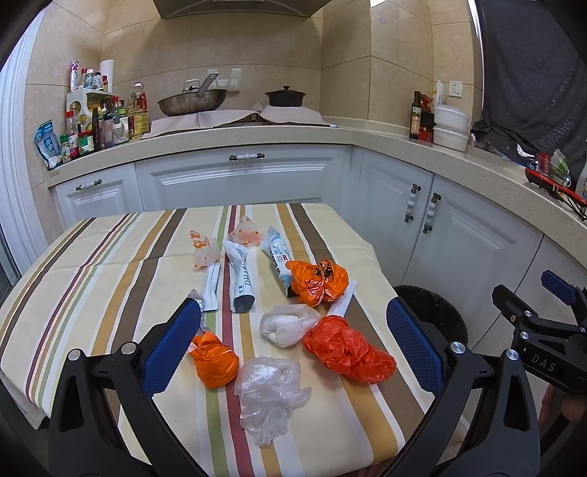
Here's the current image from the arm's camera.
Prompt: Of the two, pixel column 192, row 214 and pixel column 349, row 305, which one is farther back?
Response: pixel column 192, row 214

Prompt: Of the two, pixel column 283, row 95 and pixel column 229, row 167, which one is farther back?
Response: pixel column 283, row 95

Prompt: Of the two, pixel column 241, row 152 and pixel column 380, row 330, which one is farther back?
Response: pixel column 241, row 152

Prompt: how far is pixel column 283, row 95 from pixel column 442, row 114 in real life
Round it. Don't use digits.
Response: seventy-two centimetres

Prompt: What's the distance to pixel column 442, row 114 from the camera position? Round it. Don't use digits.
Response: seventy-two centimetres

